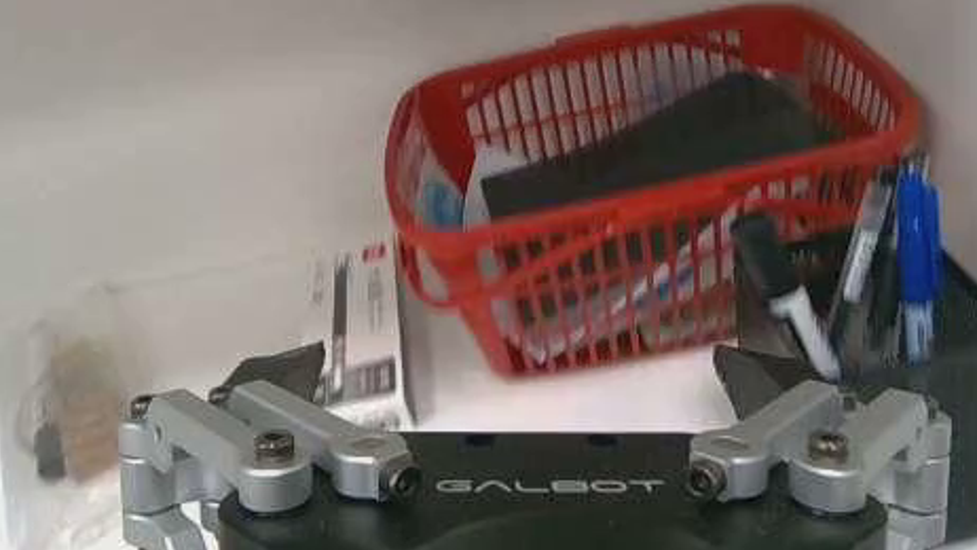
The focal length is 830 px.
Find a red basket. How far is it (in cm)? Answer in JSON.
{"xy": [605, 280], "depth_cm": 38.9}
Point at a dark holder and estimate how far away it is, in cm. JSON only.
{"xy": [967, 377], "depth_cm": 27.2}
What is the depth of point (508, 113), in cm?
52.6
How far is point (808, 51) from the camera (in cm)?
47.9
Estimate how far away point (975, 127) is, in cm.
34.2
